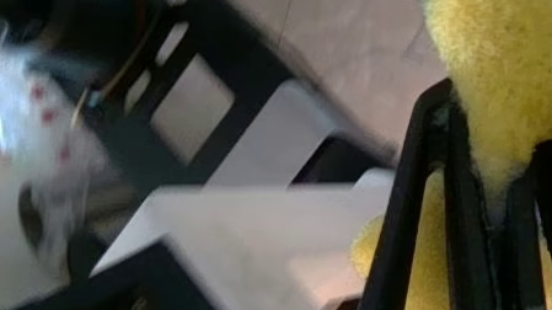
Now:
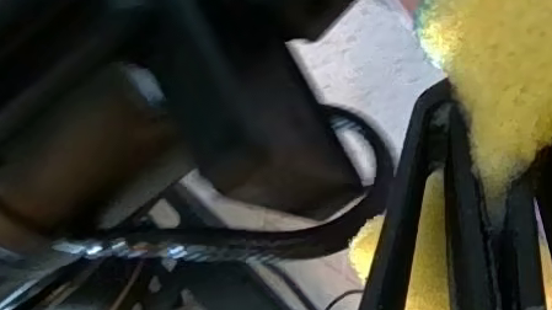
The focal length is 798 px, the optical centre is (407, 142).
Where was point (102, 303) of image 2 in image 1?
[111, 62]
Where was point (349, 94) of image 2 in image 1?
out of view
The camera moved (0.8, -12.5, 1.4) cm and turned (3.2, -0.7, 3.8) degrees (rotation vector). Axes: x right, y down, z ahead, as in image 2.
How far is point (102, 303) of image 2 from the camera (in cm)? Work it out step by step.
Same point in image 1: (111, 62)
Lens distortion: small
Without the rotation = (111, 62) rotated by (-3.2, 0.7, -3.8) degrees = (120, 126)
Parallax in y = 126 - 303 = -177 px
Pixels from centre = 126 - 142 = -16 px
Depth = (focal length * move down - pixels from centre * move ahead) / parallax = (798 * (-12.5) - (-16) * 1.4) / (-177) = (-9975 - (-22.4)) / (-177) = -9952.6 / (-177) = 56.2 cm
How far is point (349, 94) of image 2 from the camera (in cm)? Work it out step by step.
Same point in image 1: out of view, so can't triangulate
Depth ~ 43.0 cm
